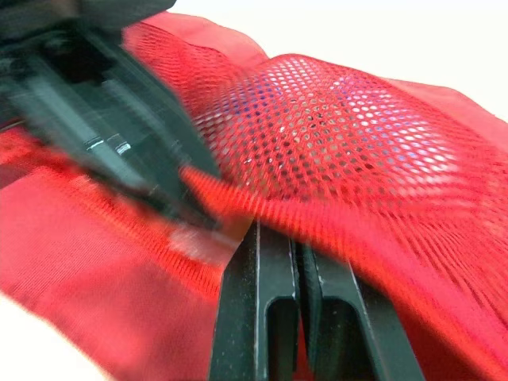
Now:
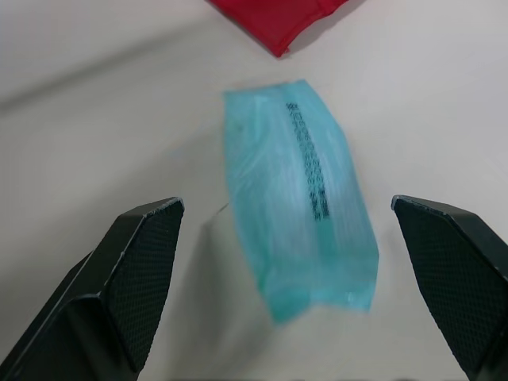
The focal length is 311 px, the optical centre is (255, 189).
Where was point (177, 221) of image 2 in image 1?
on the gripper
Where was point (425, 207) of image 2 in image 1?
on the gripper
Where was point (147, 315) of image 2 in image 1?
on the gripper
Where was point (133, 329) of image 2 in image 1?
on the gripper
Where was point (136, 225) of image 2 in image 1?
on the gripper
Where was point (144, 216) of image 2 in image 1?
on the gripper
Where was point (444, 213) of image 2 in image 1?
on the gripper
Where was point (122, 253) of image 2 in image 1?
on the gripper
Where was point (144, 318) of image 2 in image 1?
on the gripper
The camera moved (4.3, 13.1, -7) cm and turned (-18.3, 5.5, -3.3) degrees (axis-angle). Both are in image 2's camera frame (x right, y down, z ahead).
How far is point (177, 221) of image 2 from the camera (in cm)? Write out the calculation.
Same point in image 1: it moves with the camera, so can't triangulate
Estimated depth ≈ 9.6 cm
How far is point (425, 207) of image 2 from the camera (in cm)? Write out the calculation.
Same point in image 1: it moves with the camera, so can't triangulate
Estimated depth ≈ 8.4 cm
